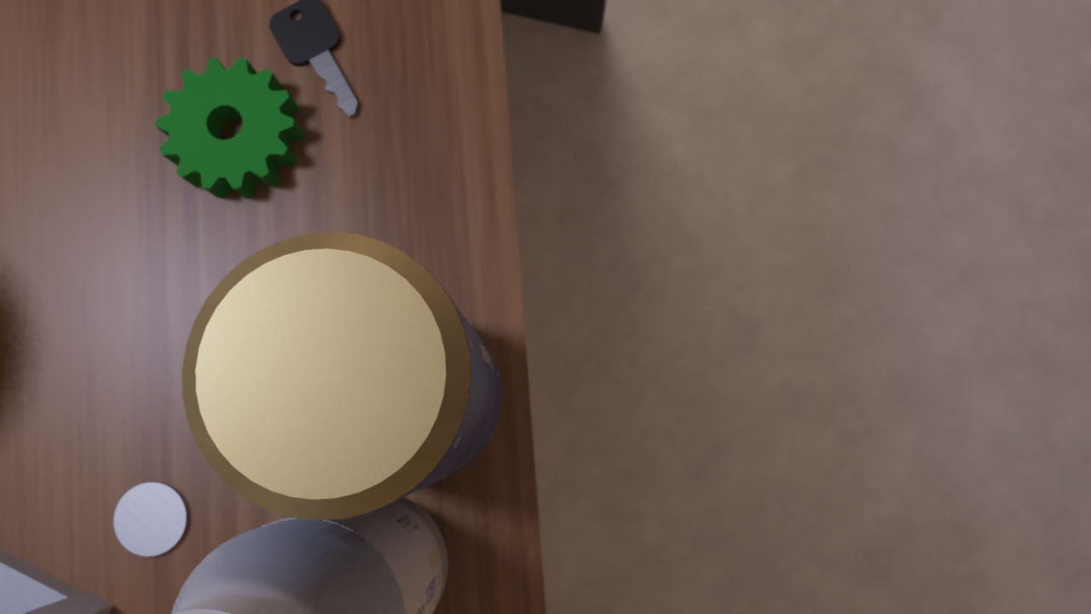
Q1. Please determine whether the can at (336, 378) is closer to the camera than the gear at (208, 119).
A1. yes

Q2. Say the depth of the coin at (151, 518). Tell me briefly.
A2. Close to 11.5 inches.

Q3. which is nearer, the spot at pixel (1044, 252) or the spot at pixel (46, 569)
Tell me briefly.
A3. Going with the spot at pixel (46, 569).

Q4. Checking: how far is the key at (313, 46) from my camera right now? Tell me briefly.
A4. Looks like 12.2 inches.

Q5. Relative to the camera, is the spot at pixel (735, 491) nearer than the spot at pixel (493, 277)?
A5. no

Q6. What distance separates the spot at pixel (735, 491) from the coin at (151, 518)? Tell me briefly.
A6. I get 34.8 inches.

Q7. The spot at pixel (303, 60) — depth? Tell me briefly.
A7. Roughly 12.2 inches from the viewpoint.

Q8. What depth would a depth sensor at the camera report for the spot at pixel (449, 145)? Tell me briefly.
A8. Its depth is about 12.2 inches.

